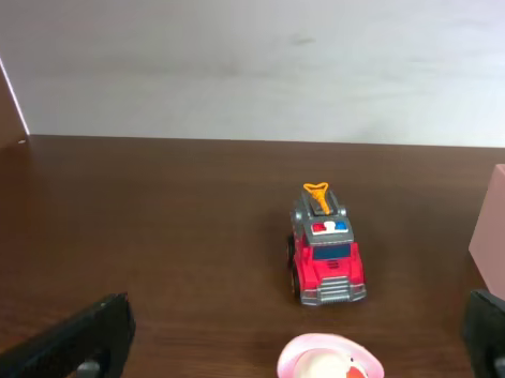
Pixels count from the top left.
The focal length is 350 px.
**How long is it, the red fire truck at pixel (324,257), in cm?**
11.2 cm

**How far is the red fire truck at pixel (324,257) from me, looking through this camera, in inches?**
11.7 in

